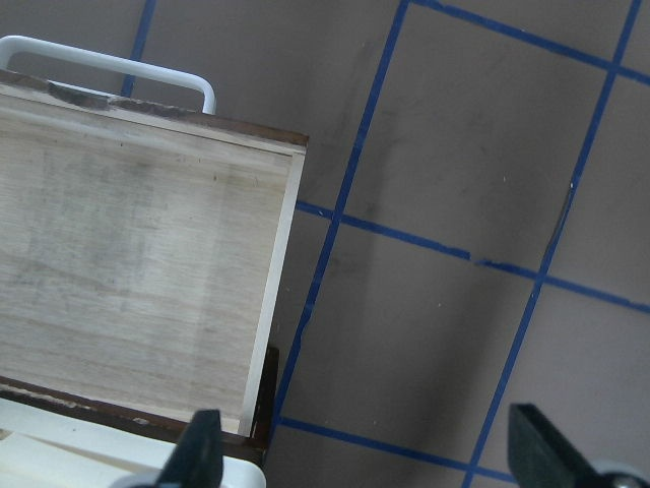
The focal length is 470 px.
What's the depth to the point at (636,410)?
approximately 54.9 centimeters

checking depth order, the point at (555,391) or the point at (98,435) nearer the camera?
the point at (98,435)

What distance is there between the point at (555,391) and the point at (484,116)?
approximately 32.4 centimeters

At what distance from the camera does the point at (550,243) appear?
approximately 52.0 centimeters

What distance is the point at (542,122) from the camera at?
approximately 50.4 centimeters

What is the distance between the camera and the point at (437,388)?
approximately 53.3 centimeters

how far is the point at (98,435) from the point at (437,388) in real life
approximately 36.0 centimeters

